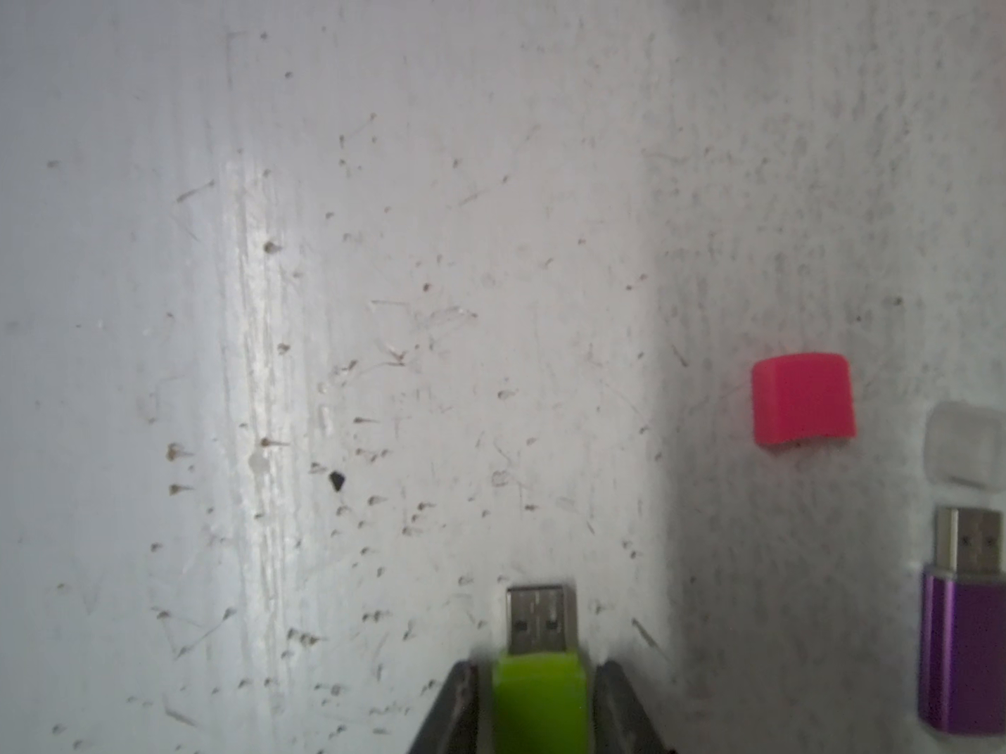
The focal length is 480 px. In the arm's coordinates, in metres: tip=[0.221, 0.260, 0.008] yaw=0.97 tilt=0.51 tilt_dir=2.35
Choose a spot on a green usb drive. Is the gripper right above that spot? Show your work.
Green usb drive: pixel (542, 729)
Spot straight below the gripper: (540, 688)
Error right in the picture ≈ 0.000 m
Error up in the picture ≈ -0.006 m
Picture right, in the arm's axes = (cos(yaw), sin(yaw)) = (cos(0.97), sin(0.97)) = (0.565, 0.825)
Picture up, in the arm's axes = (-sin(yaw), cos(yaw)) = (-0.825, 0.565)
Move = error right × picture right + error up × picture up = 0.000 × (0.565, 0.825) + (-0.006) × (-0.825, 0.565) = (0.005, -0.003) m
Target = tip + move = (0.221, 0.260) + (0.005, -0.003) = (0.226, 0.257) m
Length of the move = √(0.005² + (-0.003)²) = 0.006 m
Lined up (within 0.02 m)? 0.006 < 0.02, so yes
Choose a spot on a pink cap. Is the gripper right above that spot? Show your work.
Pink cap: pixel (805, 400)
Spot straight below the gripper: (540, 688)
Error right in the picture ≈ 0.054 m
Error up in the picture ≈ 0.054 m
Picture right, in the arm's axes = (cos(yaw), sin(yaw)) = (cos(0.97), sin(0.97)) = (0.565, 0.825)
Picture up, in the arm's axes = (-sin(yaw), cos(yaw)) = (-0.825, 0.565)
Move = error right × picture right + error up × picture up = 0.054 × (0.565, 0.825) + 0.054 × (-0.825, 0.565) = (-0.014, 0.075) m
Target = tip + move = (0.221, 0.260) + (-0.014, 0.075) = (0.207, 0.335) m
Length of the move = √((-0.014)² + 0.075²) = 0.076 m
Lined up (within 0.02 m)? 0.076 ≥ 0.02, so no
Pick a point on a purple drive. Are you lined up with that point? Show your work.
Purple drive: pixel (965, 650)
Spot straight below the gripper: (540, 688)
Error right in the picture ≈ 0.090 m
Error up in the picture ≈ 0.005 m
Picture right, in the arm's axes = (cos(yaw), sin(yaw)) = (cos(0.97), sin(0.97)) = (0.565, 0.825)
Picture up, in the arm's axes = (-sin(yaw), cos(yaw)) = (-0.825, 0.565)
Move = error right × picture right + error up × picture up = 0.090 × (0.565, 0.825) + 0.005 × (-0.825, 0.565) = (0.047, 0.077) m
Target = tip + move = (0.221, 0.260) + (0.047, 0.077) = (0.268, 0.337) m
Length of the move = √(0.047² + 0.077²) = 0.090 m
Lined up (within 0.02 m)? 0.090 ≥ 0.02, so no
